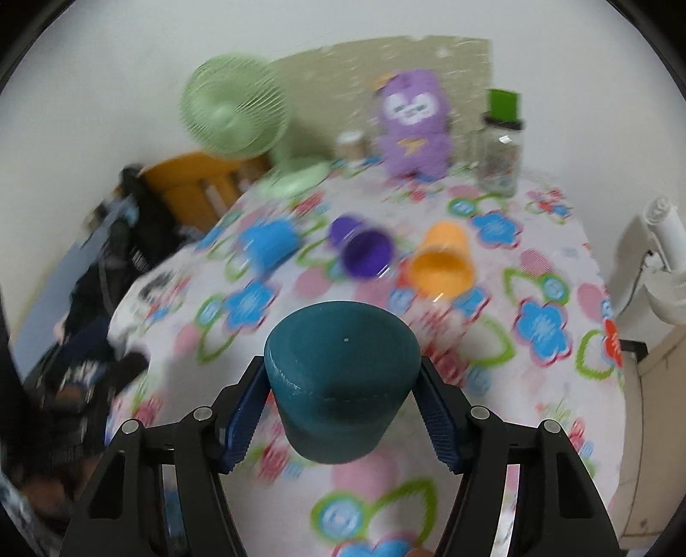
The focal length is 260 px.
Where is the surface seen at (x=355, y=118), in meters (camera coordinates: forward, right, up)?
(0.492, 0.032, 0.388)

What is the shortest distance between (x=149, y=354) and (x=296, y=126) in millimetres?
580

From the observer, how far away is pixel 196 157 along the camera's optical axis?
0.647 metres

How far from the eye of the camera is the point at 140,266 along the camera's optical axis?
2.599ft

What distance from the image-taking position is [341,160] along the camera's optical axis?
0.587 meters

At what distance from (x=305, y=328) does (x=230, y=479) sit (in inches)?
8.77

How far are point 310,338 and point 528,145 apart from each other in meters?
0.602

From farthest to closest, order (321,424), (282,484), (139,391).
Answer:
(139,391) > (282,484) > (321,424)

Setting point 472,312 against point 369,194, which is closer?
point 472,312

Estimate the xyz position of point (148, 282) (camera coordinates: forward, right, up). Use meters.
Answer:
(0.608, -0.549, 0.032)

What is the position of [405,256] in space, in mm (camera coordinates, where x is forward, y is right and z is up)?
(339, 85, 49)

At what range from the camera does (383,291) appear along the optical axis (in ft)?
1.021

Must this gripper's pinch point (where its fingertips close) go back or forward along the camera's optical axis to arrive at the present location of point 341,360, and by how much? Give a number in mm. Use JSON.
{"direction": "back", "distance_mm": 38}

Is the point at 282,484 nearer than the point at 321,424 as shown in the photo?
No

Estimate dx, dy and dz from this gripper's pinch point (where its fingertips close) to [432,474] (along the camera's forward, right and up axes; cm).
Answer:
(4.7, 7.7, -11.9)

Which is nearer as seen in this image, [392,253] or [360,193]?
[392,253]

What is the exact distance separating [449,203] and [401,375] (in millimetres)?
385

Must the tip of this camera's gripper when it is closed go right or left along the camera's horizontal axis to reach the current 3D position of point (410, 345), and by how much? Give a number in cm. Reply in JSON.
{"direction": "right", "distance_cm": 2.7}

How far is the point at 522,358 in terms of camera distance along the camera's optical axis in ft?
0.714

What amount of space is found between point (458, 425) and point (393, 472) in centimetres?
16.7

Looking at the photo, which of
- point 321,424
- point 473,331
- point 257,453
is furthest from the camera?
point 473,331

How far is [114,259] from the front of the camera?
0.795 meters

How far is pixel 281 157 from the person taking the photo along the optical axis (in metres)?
0.511

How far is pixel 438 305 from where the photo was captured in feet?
0.924

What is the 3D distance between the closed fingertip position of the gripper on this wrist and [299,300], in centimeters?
21.1

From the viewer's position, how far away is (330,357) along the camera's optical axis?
0.093 m

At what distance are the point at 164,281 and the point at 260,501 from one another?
2.015 feet
